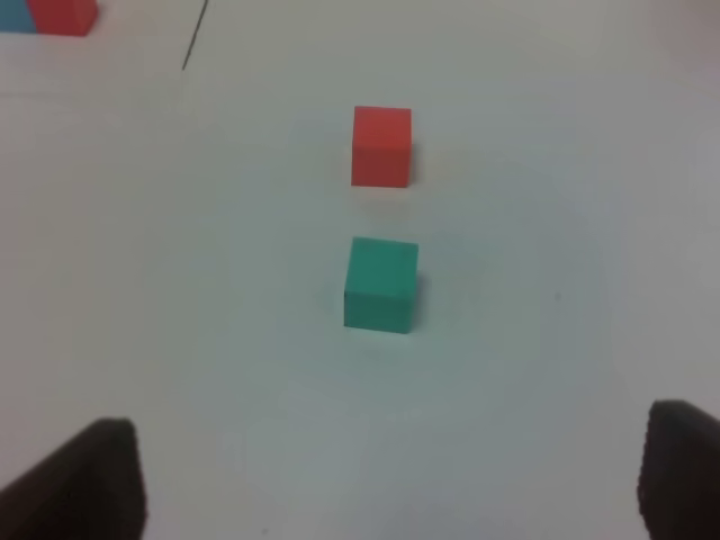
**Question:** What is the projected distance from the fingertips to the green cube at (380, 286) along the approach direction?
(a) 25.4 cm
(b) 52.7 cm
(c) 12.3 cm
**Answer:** (a)

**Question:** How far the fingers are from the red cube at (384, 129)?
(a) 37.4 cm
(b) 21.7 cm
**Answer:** (a)

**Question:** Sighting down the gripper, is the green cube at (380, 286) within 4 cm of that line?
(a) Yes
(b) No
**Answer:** (b)

